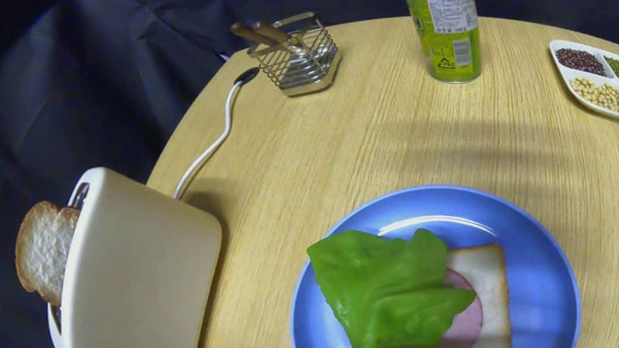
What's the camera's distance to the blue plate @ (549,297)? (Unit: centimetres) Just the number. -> 12
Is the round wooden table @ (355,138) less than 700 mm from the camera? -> yes
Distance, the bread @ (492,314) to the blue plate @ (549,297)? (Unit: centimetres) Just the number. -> 4
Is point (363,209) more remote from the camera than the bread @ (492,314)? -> yes
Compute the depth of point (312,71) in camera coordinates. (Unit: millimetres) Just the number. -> 343
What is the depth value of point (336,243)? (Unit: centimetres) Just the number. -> 16
